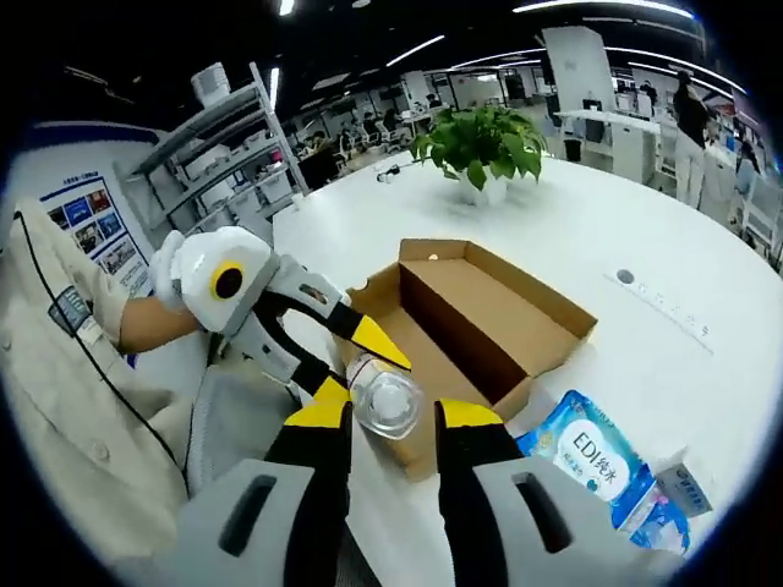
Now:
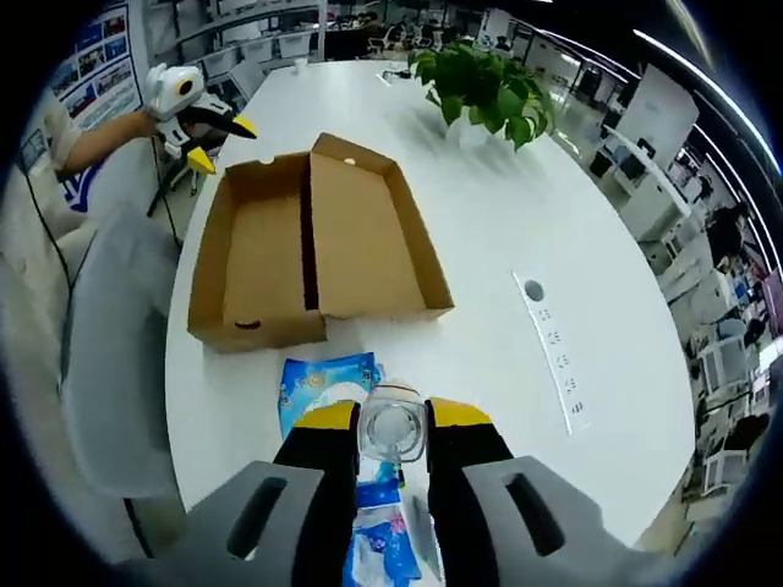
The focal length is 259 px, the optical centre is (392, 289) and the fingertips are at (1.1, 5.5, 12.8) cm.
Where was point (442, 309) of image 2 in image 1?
[591, 329]
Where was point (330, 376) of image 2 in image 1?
[554, 429]
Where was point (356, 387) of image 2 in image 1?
[578, 422]
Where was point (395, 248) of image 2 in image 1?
[519, 306]
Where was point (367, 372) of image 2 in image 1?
[578, 405]
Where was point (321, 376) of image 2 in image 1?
[547, 433]
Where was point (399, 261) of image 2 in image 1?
[531, 313]
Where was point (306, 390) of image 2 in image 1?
[542, 453]
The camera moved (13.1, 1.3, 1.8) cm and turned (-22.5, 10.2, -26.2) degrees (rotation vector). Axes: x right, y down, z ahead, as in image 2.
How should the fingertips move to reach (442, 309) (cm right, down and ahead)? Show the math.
Same point in image 1: (591, 329)
Lens distortion: too large to triangulate
Depth by eye ≈ 29.8 cm
Right of the camera ≈ 5.9 cm
Down from the camera ≈ 2.5 cm
From the fingertips = (right, down, depth) - fingertips = (5.9, 2.5, 29.8) - (1.1, 5.5, 12.8) = (4.8, -3.0, 17.0) cm
Between the fingers? no
